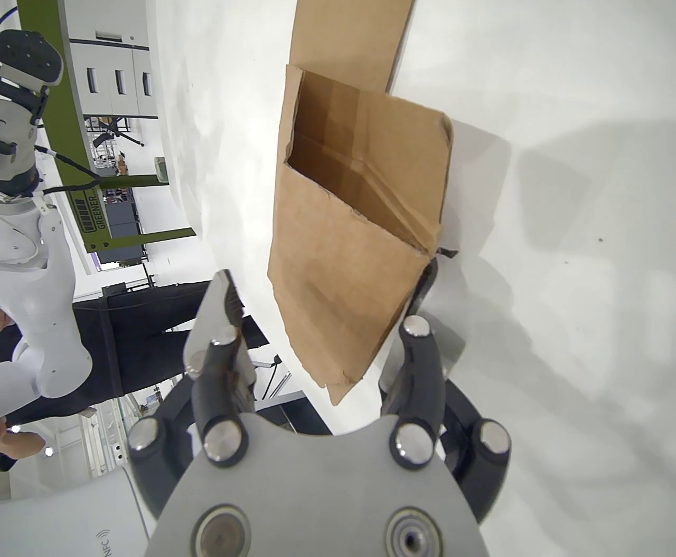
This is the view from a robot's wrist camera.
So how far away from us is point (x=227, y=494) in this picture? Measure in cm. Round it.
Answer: 5
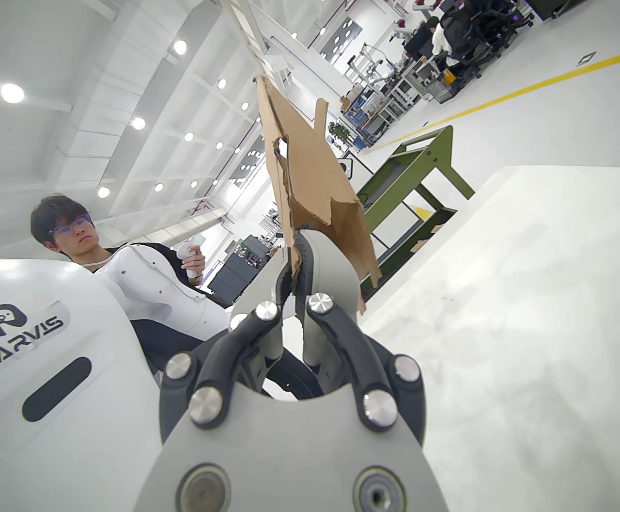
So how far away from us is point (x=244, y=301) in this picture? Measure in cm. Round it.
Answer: 10
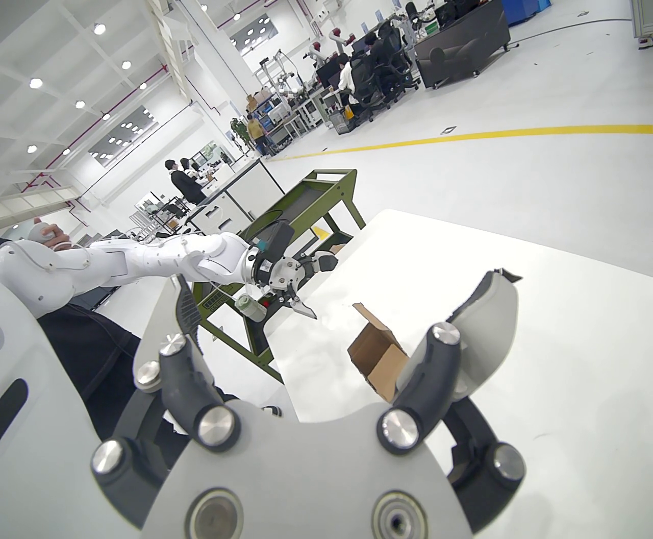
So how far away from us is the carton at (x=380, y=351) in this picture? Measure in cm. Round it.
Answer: 44
